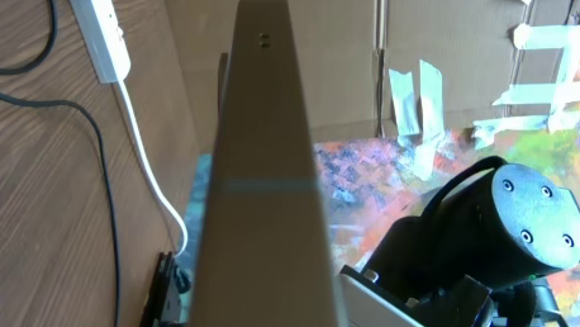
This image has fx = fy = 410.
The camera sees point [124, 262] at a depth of 50.6 cm.
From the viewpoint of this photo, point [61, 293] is 36.3 cm away.
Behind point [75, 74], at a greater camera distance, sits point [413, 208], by 76.3 cm.
